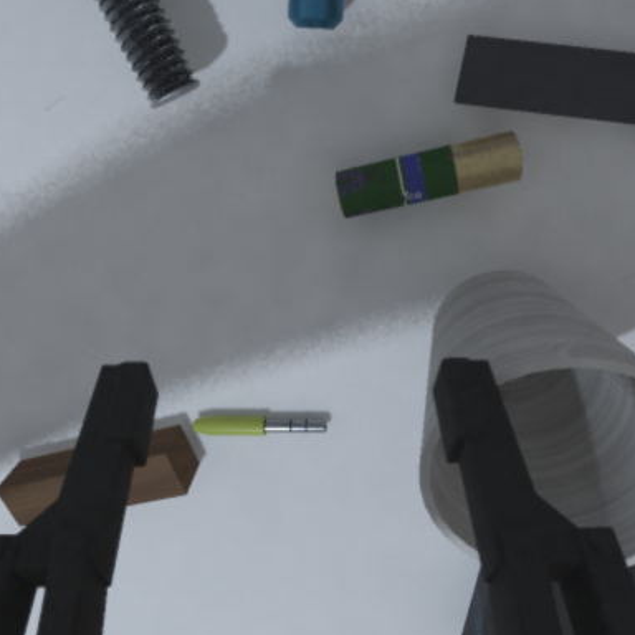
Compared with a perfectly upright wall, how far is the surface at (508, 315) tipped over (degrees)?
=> 7
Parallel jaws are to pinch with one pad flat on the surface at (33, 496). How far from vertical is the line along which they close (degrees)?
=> 0
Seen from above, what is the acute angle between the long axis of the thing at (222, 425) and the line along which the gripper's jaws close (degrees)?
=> 5
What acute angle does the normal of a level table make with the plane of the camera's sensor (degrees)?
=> 63
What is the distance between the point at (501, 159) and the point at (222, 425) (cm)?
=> 17.1
